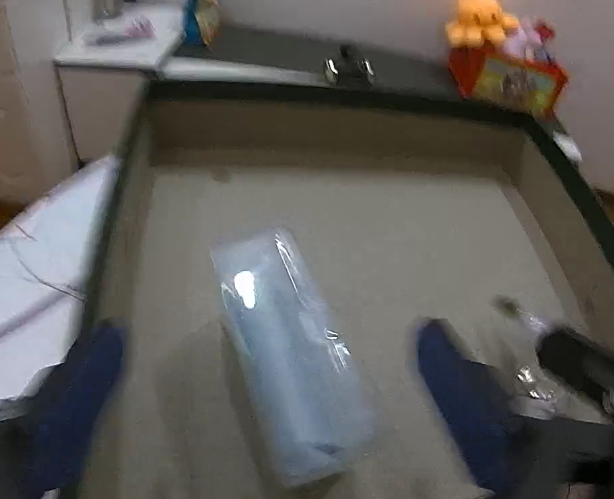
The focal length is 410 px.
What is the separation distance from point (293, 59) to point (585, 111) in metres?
1.14

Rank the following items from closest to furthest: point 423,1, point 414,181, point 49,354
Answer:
point 49,354, point 414,181, point 423,1

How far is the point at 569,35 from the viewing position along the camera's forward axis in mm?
1053

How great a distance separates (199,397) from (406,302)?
0.384 feet

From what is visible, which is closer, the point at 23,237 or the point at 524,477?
the point at 524,477

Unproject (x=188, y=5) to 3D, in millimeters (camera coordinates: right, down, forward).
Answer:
(-301, -638, 920)

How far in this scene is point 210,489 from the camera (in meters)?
0.14

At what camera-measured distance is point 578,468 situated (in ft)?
0.20

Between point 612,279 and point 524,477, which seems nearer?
point 524,477

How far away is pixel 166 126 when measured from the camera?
0.797ft

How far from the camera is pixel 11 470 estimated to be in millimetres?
52

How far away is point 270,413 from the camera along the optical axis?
0.12m

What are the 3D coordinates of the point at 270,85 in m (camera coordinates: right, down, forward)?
(-0.021, -0.100, 0.239)

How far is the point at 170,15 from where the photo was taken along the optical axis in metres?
1.02

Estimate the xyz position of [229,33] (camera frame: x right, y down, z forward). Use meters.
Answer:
(-0.220, -0.637, 1.091)

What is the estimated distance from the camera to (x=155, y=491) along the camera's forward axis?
5.45 inches

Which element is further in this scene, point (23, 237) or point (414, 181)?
point (414, 181)

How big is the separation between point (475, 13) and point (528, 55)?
0.760 ft

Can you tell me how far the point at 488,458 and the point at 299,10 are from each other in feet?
4.19

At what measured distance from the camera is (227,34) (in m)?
1.08

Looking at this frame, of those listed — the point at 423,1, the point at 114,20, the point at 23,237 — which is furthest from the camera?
the point at 423,1

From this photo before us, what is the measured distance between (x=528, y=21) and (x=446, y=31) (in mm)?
342

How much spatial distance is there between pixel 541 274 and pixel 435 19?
113.1 centimetres
